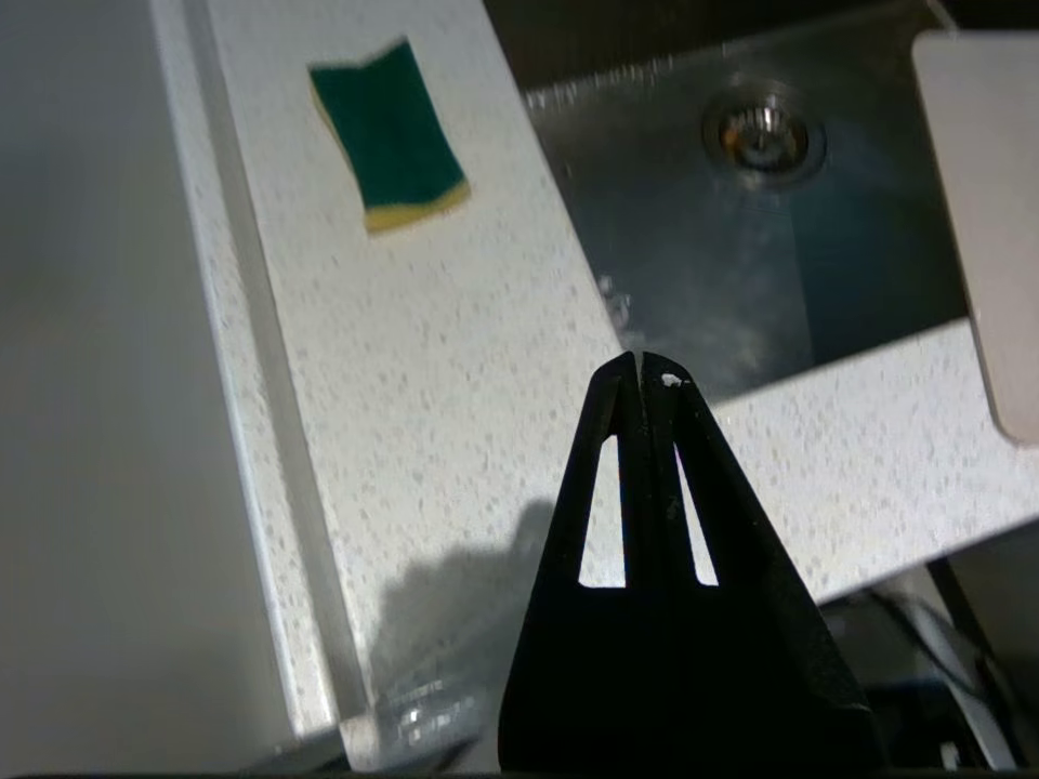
the sponge measured width (centimetres): 5.1
camera-to-sponge distance (centimetres): 35.9
